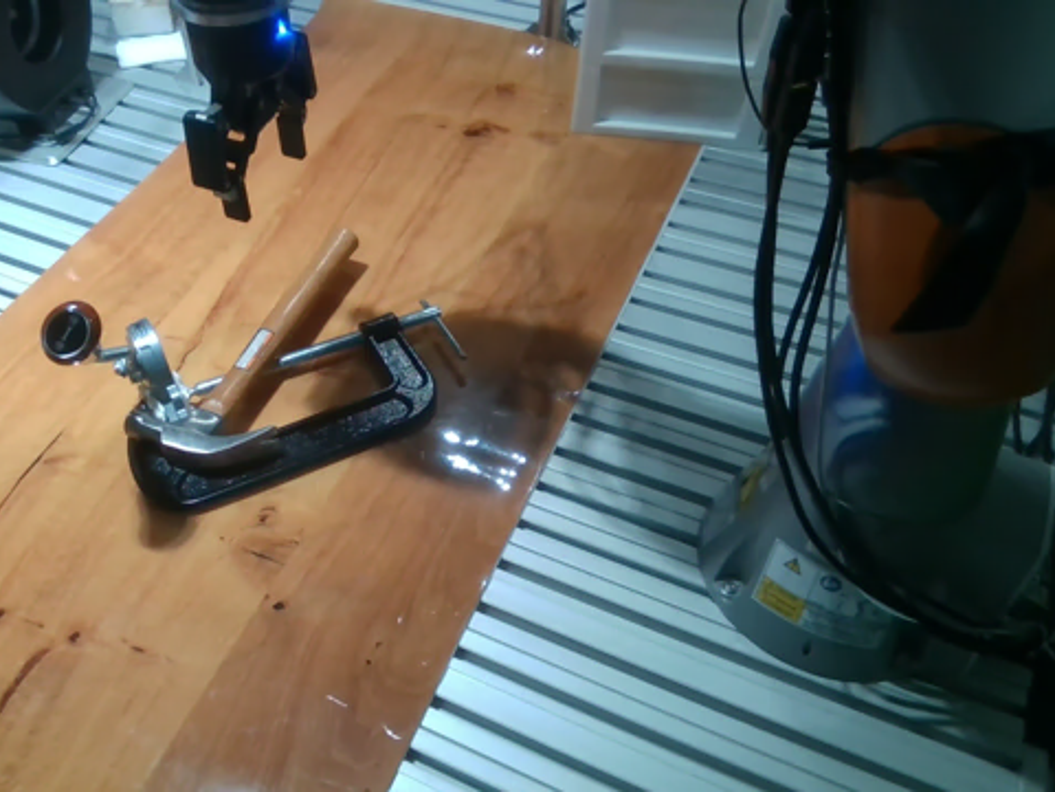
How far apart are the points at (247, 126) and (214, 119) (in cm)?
4.2
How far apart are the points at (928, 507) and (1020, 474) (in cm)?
7.0
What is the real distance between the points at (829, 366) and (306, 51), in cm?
46.0
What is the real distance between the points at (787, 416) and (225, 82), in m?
0.466
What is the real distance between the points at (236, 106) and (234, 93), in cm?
1.0
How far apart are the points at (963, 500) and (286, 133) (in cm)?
57.5
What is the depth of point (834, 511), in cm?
68.0
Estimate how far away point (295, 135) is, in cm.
84.5
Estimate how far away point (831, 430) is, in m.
0.679
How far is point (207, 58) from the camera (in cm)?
71.9
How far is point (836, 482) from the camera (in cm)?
67.3
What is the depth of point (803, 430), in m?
0.695
